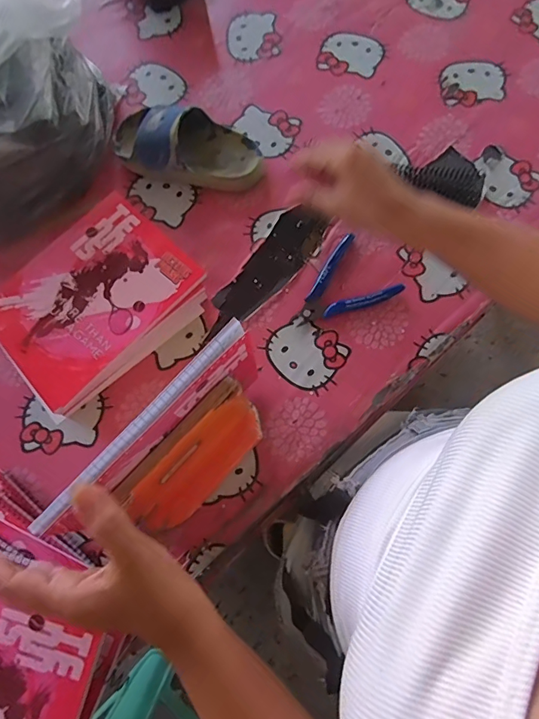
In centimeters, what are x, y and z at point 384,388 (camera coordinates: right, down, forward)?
(12.1, 3.0, 46.2)

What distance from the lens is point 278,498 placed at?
1.433 ft

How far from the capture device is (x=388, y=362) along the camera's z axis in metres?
0.471

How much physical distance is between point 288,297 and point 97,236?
0.217m

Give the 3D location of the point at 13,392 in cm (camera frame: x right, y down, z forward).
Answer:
(-27.5, 3.6, 47.6)

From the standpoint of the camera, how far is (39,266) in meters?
0.476

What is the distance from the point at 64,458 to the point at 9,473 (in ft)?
0.179

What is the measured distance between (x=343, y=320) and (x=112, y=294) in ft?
0.812

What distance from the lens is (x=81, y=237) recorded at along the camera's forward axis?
0.485 metres

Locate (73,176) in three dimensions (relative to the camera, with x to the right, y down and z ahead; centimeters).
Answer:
(-22.6, -21.0, 51.8)

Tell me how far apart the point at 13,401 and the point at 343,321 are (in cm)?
36.5

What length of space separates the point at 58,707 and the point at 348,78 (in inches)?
28.33

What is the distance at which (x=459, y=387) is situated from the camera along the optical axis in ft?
4.473

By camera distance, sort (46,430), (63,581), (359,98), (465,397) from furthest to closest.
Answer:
(465,397)
(359,98)
(46,430)
(63,581)

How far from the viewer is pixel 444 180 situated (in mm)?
511

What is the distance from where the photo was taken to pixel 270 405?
0.461 m

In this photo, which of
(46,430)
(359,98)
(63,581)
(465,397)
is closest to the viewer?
(63,581)

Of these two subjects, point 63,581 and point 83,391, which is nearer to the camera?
point 63,581

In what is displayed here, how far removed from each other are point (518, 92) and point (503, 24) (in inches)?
4.44

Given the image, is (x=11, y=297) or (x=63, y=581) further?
(x=11, y=297)

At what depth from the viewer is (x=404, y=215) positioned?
0.383 metres

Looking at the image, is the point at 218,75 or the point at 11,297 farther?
the point at 218,75

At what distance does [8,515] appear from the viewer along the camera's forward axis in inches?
16.42
